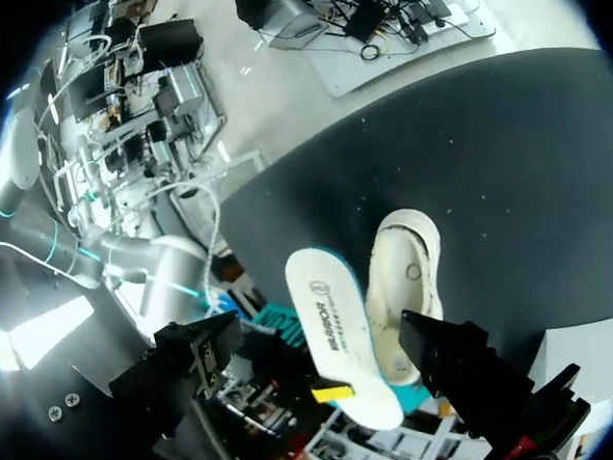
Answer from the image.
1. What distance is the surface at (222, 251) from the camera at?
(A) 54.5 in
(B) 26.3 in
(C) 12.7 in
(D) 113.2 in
(A) 54.5 in
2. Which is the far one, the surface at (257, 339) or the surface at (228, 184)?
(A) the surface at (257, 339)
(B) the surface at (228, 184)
(B) the surface at (228, 184)
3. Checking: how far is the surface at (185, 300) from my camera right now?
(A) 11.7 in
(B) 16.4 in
(A) 11.7 in
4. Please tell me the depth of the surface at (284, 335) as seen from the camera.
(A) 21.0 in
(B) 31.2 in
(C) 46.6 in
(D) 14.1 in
(A) 21.0 in
